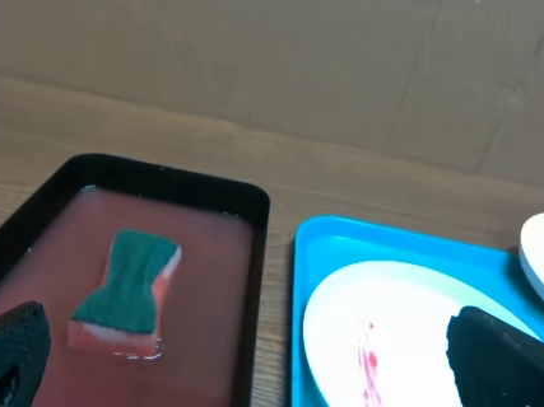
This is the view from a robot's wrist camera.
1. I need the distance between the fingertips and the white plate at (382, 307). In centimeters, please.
27.3cm
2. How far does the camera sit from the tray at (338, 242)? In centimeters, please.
40.4cm
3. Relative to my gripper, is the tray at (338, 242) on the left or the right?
right
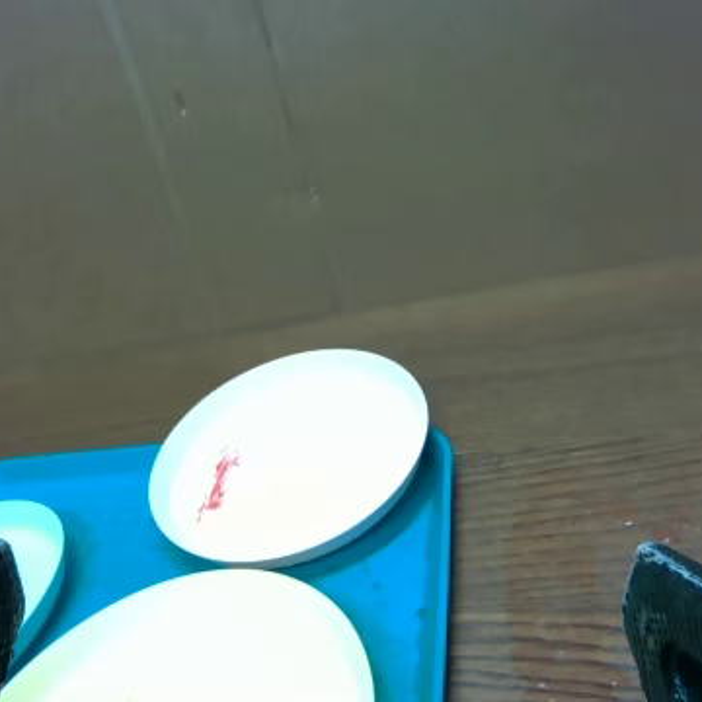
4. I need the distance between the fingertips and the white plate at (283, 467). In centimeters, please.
33.0cm
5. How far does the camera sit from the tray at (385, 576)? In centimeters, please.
32.4cm
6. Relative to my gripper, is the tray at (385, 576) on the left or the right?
right
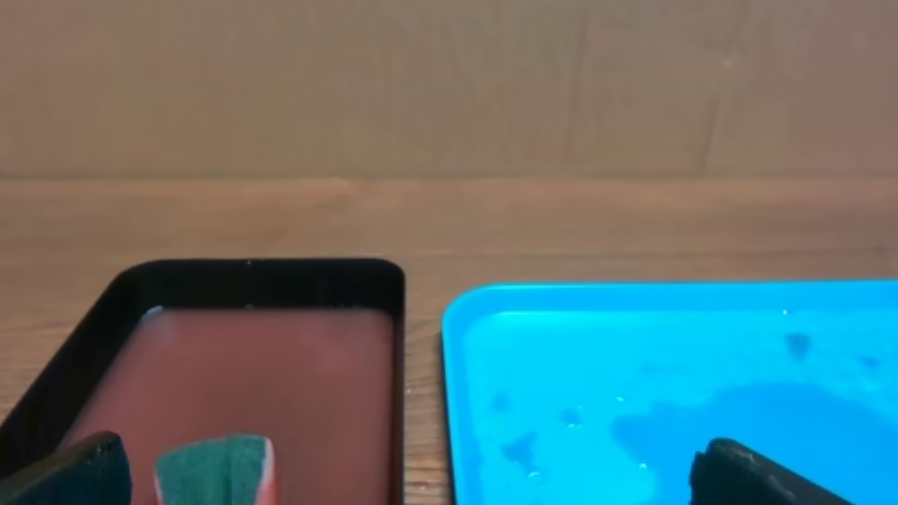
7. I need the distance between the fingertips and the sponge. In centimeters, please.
18.8cm
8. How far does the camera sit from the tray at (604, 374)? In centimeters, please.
35.0cm
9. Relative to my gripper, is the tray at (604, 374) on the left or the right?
right
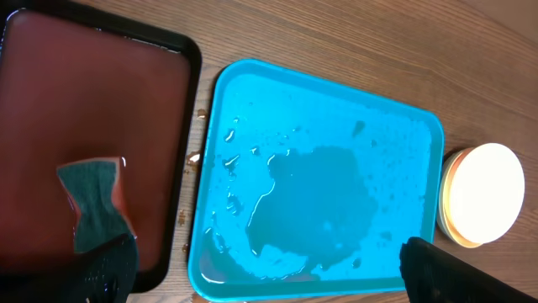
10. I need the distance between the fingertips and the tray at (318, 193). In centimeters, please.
31.3cm
